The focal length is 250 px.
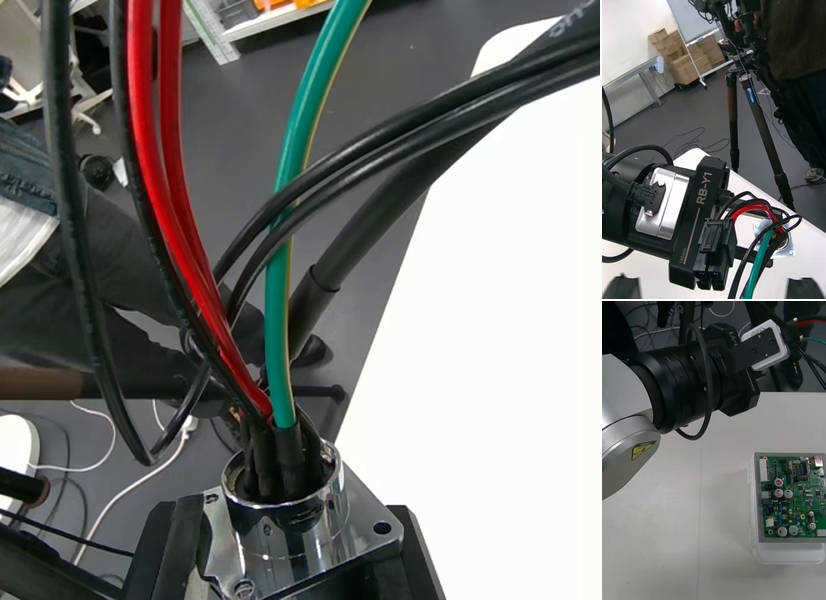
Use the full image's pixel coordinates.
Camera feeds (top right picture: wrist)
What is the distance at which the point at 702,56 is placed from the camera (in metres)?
4.893

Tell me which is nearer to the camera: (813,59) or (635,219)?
(635,219)

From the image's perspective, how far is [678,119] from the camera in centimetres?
404.3

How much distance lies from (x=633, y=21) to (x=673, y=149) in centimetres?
285.4

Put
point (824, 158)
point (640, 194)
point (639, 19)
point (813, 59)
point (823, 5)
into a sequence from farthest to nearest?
point (639, 19), point (824, 158), point (813, 59), point (823, 5), point (640, 194)

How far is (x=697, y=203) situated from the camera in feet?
0.698

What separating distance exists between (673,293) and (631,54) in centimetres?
486.0

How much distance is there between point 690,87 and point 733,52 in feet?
14.385

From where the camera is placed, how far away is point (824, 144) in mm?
1591

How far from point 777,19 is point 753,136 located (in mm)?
1439

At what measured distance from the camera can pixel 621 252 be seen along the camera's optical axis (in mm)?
850

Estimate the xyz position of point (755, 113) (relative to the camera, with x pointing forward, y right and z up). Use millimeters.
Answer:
(999, 162, 140)

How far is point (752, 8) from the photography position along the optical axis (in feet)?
2.627

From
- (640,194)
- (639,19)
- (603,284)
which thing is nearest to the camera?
(640,194)

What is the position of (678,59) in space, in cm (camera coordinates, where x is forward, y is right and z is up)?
(481.3, -66.6, 167.7)

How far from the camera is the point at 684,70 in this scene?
191.81 inches

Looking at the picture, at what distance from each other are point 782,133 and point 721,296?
6.819ft

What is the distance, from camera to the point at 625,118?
499.6 centimetres

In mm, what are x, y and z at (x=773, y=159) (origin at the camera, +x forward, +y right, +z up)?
(1024, 241, -43)

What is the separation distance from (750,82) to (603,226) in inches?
33.50

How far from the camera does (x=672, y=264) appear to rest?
197mm

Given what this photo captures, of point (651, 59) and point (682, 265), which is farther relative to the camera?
point (651, 59)

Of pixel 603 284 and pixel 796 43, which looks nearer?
pixel 603 284
